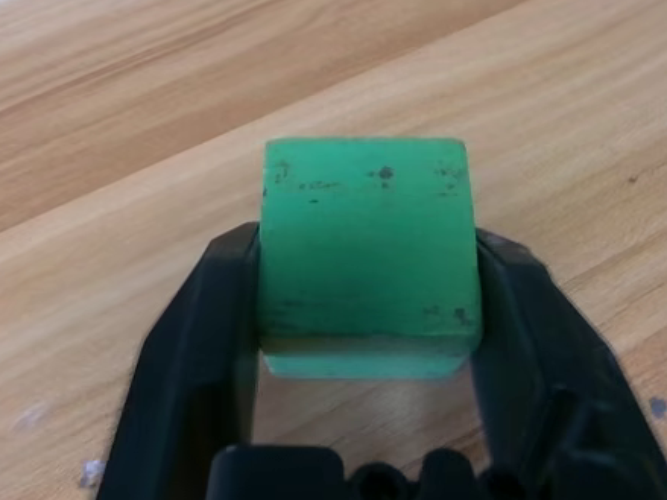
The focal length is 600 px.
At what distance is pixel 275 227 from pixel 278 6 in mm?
108

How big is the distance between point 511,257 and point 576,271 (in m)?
0.053

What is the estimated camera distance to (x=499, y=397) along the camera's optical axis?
97mm

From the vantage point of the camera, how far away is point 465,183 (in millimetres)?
111

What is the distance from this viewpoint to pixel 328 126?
16.8cm

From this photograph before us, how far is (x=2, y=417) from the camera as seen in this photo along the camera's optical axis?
0.137 meters

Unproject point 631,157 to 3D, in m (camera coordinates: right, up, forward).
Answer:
(0.080, 0.025, 0.160)

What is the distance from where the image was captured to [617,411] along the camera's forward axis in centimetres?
7.6

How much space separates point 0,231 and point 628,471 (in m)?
0.154

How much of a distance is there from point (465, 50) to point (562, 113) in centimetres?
3.4

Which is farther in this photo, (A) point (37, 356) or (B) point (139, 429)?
(A) point (37, 356)

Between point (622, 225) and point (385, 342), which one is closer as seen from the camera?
point (385, 342)

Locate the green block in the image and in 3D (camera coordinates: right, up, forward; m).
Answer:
(366, 254), at (0.006, -0.001, 0.106)

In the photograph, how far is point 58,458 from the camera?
133 mm

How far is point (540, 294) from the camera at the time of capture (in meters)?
0.095

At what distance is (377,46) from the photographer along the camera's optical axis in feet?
0.588

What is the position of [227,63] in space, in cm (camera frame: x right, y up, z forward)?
(-3.2, 5.7, 17.8)

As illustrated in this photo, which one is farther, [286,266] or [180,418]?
[286,266]
